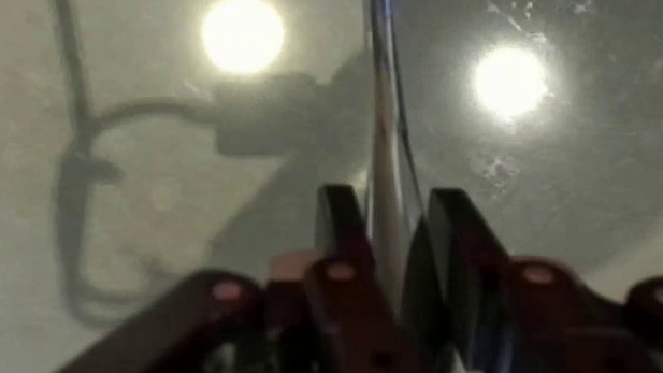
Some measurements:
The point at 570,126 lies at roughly 12.7in from the camera.
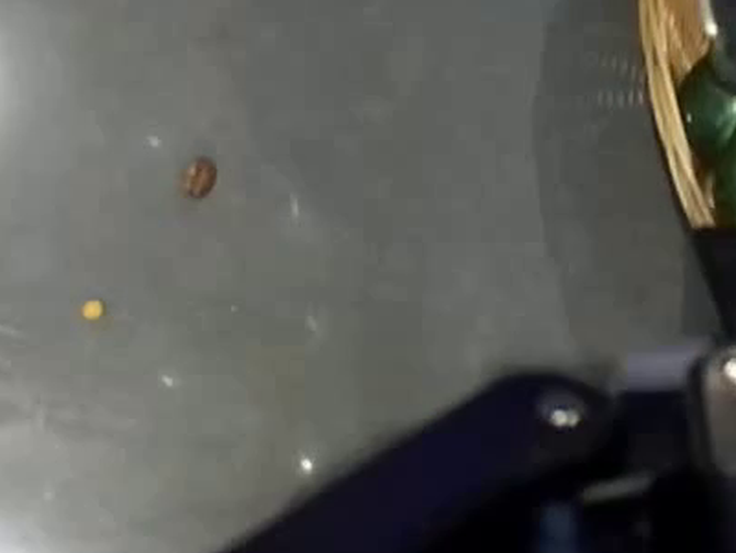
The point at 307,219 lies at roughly 16.6in from the camera.
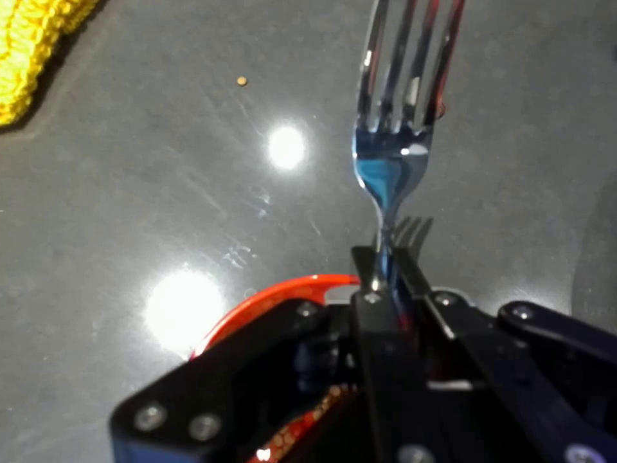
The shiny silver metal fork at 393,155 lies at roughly 5.9in from the camera.
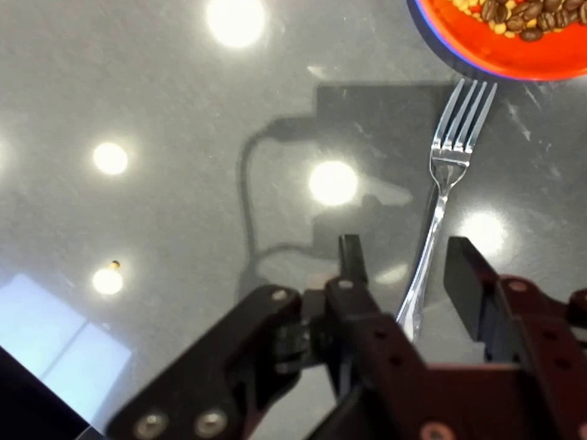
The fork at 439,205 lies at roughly 11.6in from the camera.
